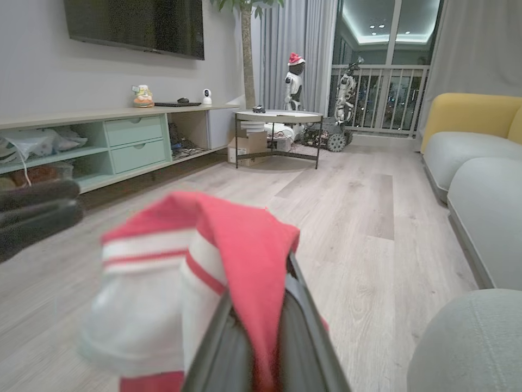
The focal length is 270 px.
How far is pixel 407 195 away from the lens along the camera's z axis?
1865mm

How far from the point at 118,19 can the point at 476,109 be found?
2.901 metres

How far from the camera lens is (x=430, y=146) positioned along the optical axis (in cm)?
230.7

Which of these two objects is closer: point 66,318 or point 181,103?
point 66,318

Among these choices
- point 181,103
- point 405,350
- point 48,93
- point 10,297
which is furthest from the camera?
point 181,103

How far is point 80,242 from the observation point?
125.6 centimetres

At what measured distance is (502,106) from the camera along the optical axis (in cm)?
220.6

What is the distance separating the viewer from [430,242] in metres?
1.258

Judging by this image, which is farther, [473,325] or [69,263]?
[69,263]

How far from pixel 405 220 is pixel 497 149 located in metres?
0.676

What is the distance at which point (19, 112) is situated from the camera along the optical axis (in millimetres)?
1428

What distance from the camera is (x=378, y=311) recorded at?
33.75 inches

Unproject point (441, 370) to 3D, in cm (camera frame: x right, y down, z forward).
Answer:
(25.7, 24.8, 37.6)

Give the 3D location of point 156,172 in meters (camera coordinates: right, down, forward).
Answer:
(-0.882, -0.196, 2.310)

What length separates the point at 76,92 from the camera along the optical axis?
65.69 inches

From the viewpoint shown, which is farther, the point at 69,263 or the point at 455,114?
the point at 455,114

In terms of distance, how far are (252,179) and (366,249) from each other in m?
1.151

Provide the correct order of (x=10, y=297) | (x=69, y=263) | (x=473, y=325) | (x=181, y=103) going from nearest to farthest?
(x=473, y=325) < (x=10, y=297) < (x=69, y=263) < (x=181, y=103)

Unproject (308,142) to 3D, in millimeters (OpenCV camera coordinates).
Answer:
(629, -689, 3570)

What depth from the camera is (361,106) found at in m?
3.817

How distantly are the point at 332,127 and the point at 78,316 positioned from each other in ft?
9.998

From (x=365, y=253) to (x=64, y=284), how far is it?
1.179 m

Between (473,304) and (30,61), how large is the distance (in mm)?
2078
